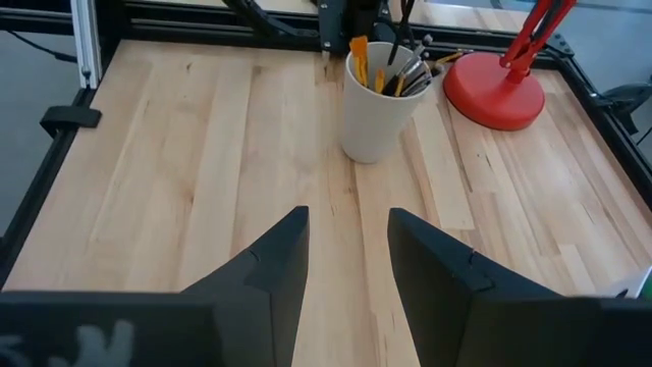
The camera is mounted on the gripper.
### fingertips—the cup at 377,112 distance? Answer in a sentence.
The separation between the fingertips and the cup at 377,112 measures 236 mm.

